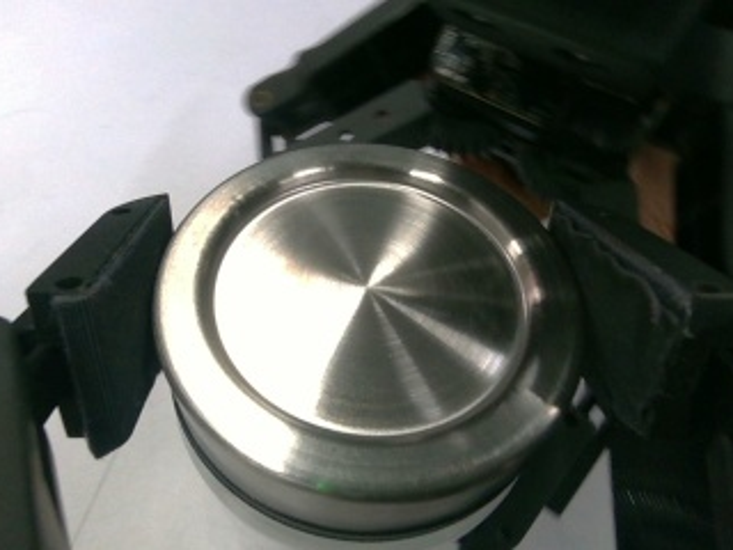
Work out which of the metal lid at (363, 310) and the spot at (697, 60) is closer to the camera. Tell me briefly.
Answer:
The closer one is the metal lid at (363, 310).
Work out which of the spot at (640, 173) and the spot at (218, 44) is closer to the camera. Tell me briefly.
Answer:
The spot at (640, 173) is closer.
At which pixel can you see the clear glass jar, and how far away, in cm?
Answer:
There isn't a clear glass jar in this view.
